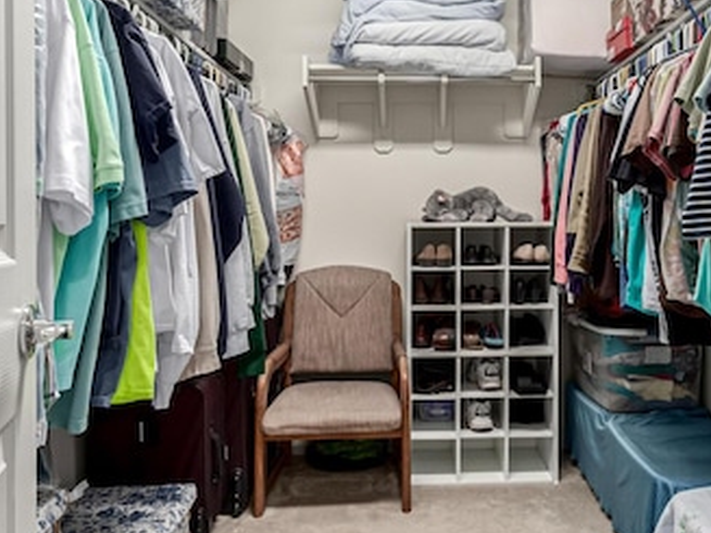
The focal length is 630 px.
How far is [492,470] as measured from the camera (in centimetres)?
275

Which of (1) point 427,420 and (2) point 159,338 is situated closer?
(2) point 159,338

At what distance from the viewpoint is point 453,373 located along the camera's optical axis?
113 inches

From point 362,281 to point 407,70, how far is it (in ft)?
3.15

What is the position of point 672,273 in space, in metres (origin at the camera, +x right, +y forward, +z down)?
(0.79, 1.47, 0.02)

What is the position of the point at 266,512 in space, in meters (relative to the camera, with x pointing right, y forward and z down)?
(-0.31, 2.48, 0.91)

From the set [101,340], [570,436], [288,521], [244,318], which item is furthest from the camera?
[570,436]

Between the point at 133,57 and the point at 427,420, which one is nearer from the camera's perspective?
the point at 133,57

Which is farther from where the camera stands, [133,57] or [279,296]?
[279,296]

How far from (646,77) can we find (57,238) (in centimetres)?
155

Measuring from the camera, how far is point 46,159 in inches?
43.5

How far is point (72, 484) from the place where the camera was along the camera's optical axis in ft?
7.35

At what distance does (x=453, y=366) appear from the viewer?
289cm

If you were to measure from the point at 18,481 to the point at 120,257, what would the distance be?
0.59 metres

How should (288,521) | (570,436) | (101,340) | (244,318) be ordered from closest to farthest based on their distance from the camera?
(101,340) < (244,318) < (288,521) < (570,436)

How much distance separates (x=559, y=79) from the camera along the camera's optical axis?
297 cm

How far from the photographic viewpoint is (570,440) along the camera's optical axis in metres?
2.86

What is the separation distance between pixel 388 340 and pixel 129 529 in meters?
1.32

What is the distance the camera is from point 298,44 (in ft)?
9.87

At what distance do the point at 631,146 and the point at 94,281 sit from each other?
4.20ft

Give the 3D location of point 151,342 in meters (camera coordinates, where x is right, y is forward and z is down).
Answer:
(-0.40, 1.36, 0.15)

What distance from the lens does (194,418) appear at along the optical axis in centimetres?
216

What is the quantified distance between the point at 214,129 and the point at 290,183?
3.25ft
